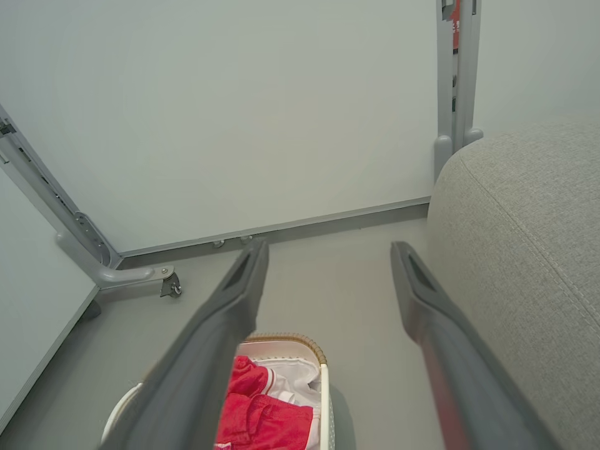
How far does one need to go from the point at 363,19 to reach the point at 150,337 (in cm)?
88.5

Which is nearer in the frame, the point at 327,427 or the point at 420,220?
the point at 327,427

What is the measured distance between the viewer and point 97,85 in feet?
2.41

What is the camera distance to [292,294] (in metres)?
0.79

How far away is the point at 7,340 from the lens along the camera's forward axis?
63.8 cm

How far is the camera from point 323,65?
0.67 meters

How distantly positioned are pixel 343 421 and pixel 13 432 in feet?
2.49

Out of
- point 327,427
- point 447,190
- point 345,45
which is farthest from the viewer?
point 345,45

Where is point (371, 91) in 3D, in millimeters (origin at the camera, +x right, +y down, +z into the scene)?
(159, -294, 690)

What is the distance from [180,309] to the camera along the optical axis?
0.86 metres

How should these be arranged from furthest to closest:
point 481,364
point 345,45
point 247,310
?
1. point 345,45
2. point 247,310
3. point 481,364

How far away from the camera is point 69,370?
0.78 metres

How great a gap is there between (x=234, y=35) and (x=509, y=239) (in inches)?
25.14

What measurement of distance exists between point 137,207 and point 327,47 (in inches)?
26.25

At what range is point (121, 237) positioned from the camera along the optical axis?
3.248ft

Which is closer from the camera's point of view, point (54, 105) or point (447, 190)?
point (447, 190)

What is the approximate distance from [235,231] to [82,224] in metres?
0.47

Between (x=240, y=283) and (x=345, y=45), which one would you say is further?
(x=345, y=45)

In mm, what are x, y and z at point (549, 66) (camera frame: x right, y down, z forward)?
(527, -338, 623)

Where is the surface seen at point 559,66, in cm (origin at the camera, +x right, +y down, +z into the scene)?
(54.9, -33.8, 61.9)

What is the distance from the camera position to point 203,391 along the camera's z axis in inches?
2.47

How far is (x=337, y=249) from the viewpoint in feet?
2.90

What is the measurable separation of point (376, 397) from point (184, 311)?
564 mm
